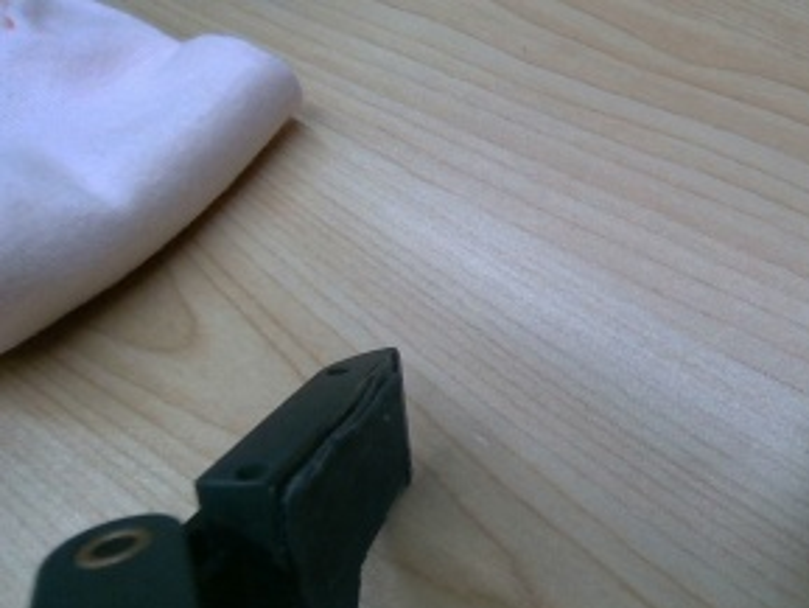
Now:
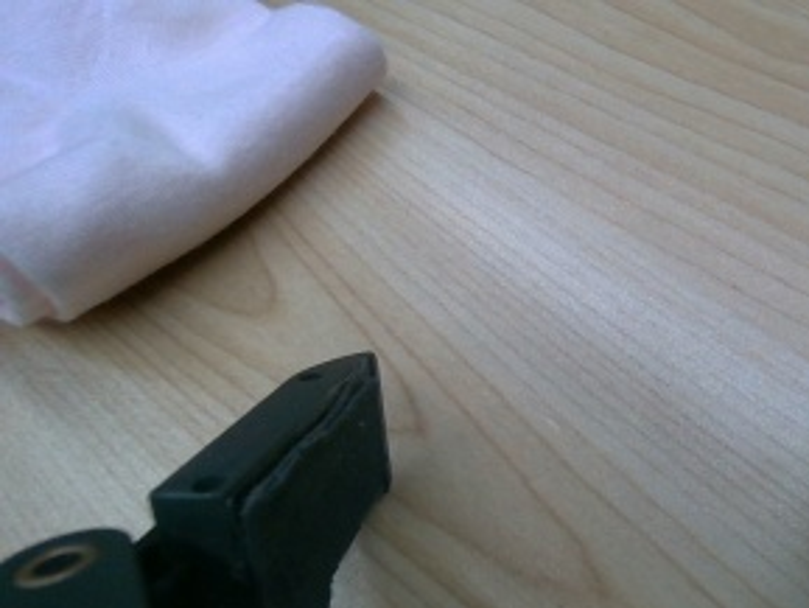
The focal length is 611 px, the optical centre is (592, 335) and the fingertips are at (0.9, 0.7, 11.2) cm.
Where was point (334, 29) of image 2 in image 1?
[243, 58]
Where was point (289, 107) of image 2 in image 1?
[198, 140]
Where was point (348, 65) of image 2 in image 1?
[259, 94]
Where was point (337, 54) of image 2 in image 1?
[247, 84]
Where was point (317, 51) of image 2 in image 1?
[226, 82]
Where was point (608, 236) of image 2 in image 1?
[530, 248]
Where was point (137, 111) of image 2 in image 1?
[35, 152]
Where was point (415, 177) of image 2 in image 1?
[335, 202]
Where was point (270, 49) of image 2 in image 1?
[178, 81]
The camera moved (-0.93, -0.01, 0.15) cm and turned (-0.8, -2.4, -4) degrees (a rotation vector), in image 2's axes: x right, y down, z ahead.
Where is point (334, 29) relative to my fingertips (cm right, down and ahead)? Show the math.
In image 1: (243, 58)
Lens distortion: small
Without the rotation = (243, 58) rotated by (0.8, 2.4, 4) degrees = (294, 31)
Shift in x = 294 - 334 = -40 px
Pixels from centre = 294 - 592 = -298 px
Depth = (focal length · move right - pixels from centre · move ahead) / shift = (611 · (-0.93) - (-298) · 0.15) / (-40) = (-568.23 - (-44.7)) / (-40) = -523.53 / (-40) = 13.1 cm
Right of the camera = (x - centre x) · depth / focal length = (334 - 592) · 13.1 / 611 = -5.5 cm
Down from the camera = (y - centre y) · depth / focal length = (29 - 335) · 13.1 / 611 = -6.6 cm
Offset = (right, down, depth) - fingertips = (-5.5, -6.6, 13.1) - (0.9, 0.7, 11.2) = (-6.4, -7.3, 1.9) cm
Would the fingertips close on that exact spot? no
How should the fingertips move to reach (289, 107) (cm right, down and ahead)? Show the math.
In image 1: (198, 140)
Lens distortion: small
Without the rotation = (198, 140) rotated by (0.8, 2.4, 4) degrees = (246, 110)
Shift in x = 246 - 289 = -43 px
Pixels from centre = 246 - 592 = -346 px
Depth = (focal length · move right - pixels from centre · move ahead) / shift = (611 · (-0.93) - (-346) · 0.15) / (-43) = (-568.23 - (-51.9)) / (-43) = -516.33 / (-43) = 12.0 cm
Right of the camera = (x - centre x) · depth / focal length = (289 - 592) · 12.0 / 611 = -6.0 cm
Down from the camera = (y - centre y) · depth / focal length = (107 - 335) · 12.0 / 611 = -4.5 cm
Offset = (right, down, depth) - fingertips = (-6.0, -4.5, 12.0) - (0.9, 0.7, 11.2) = (-6.9, -5.2, 0.8) cm
Would the fingertips close on that exact spot? no
